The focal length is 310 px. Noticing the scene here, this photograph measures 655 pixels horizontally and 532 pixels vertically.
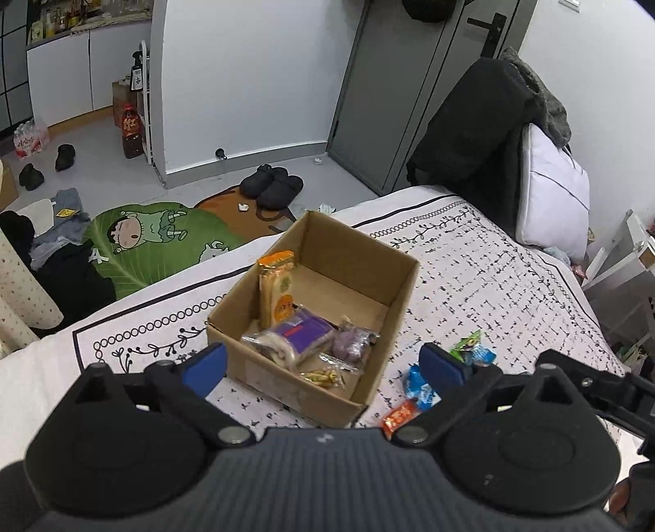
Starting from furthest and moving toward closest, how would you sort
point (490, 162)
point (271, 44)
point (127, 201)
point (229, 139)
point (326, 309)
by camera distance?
point (229, 139) > point (127, 201) > point (271, 44) > point (490, 162) > point (326, 309)

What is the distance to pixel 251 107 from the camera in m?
1.16

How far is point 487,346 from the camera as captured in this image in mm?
388

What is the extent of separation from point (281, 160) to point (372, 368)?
1379 millimetres

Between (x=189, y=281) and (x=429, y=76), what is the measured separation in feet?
3.89

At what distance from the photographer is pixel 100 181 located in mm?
1105

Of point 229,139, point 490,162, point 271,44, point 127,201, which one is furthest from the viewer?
point 229,139

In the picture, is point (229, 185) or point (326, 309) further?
point (229, 185)

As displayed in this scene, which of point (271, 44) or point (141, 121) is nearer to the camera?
point (271, 44)

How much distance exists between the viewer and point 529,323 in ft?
1.42

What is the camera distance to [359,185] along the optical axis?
148.6cm

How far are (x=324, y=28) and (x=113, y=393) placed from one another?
1477mm

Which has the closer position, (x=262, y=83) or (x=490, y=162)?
(x=490, y=162)

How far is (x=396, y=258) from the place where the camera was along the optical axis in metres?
0.35

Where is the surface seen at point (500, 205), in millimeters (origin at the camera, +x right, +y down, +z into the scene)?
(388, -146, 577)

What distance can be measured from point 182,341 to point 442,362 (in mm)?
297

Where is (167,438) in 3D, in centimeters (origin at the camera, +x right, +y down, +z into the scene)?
(-3.4, 3.6, 5.2)

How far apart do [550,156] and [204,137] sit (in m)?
1.23

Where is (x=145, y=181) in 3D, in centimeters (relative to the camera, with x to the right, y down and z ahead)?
(-80.5, -40.8, 116.2)

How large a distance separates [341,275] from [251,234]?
2.454 ft

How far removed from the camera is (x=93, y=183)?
1.09m

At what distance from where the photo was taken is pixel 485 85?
1.653ft

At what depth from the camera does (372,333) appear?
34.7 centimetres
